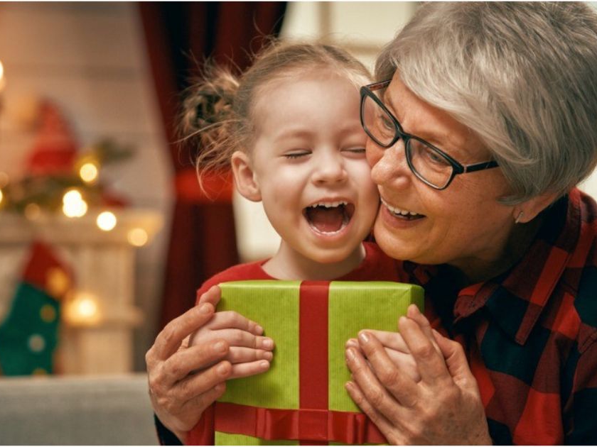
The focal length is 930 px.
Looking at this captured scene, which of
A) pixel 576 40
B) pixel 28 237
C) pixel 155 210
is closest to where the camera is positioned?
pixel 576 40

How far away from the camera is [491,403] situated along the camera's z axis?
108 centimetres

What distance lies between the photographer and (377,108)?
1.14 metres

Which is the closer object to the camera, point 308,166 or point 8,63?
point 308,166

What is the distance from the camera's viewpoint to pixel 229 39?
11.4ft

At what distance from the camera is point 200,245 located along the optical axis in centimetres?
347

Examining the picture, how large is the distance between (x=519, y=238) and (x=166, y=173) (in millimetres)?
2560

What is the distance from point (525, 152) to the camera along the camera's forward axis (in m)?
1.02

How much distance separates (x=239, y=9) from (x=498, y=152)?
8.59 ft

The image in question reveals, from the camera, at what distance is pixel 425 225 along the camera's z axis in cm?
109

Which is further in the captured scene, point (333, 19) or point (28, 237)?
point (333, 19)

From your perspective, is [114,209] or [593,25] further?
[114,209]

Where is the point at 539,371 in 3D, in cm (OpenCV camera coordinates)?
(27, 17, 107)

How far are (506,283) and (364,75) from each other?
1.09ft

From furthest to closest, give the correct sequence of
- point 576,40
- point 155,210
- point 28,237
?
point 155,210 → point 28,237 → point 576,40

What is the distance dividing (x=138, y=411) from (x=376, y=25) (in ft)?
8.64

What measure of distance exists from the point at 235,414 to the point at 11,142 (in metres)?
2.70

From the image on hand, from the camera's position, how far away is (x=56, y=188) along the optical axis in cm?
308

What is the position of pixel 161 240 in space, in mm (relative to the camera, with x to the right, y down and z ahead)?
(-543, 66, 3686)

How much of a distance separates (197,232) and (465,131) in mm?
2498

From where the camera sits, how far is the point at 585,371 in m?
1.04

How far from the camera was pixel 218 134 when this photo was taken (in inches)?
55.3

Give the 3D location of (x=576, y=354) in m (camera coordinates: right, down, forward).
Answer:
(0.31, 0.15, 1.07)
